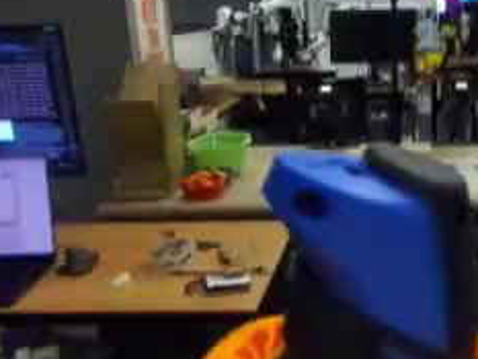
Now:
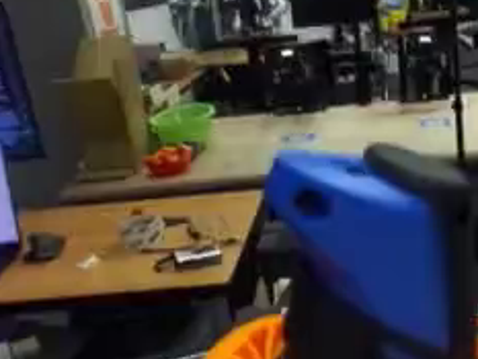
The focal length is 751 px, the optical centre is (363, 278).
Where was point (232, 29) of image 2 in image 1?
[272, 61]
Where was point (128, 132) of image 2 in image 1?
[165, 154]
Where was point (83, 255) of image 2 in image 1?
[115, 272]
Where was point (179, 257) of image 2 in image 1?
[209, 281]
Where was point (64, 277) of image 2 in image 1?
[96, 292]
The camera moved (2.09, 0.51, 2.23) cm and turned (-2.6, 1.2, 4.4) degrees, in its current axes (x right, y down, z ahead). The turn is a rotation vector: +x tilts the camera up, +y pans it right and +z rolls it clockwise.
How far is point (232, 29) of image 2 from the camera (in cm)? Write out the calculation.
In image 1: (272, 61)
Lens distortion: small
Without the rotation = (272, 61) rotated by (2.6, -1.2, -4.4) degrees = (237, 31)
Parallax in x = 237 - 232 = 5 px, too small to triangulate
Depth by eye: about 415.4 cm
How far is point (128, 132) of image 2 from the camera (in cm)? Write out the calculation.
In image 1: (165, 154)
Lens distortion: small
Without the rotation = (165, 154) rotated by (2.6, -1.2, -4.4) degrees = (136, 134)
Parallax in x = 136 - 128 = 8 px, too small to triangulate
Depth by eye: about 220.4 cm
